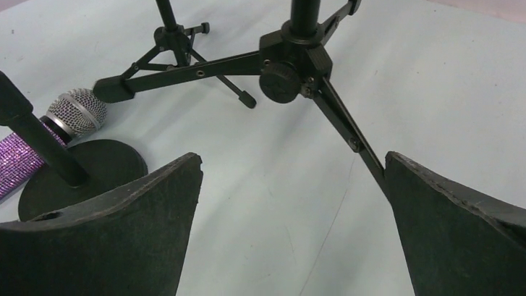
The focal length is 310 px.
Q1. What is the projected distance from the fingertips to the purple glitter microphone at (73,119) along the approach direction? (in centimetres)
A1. Estimated 12.3 centimeters.

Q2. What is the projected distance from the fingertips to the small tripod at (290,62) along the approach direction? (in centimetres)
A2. Estimated 4.9 centimeters.

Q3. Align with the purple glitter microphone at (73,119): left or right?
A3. I'm going with left.

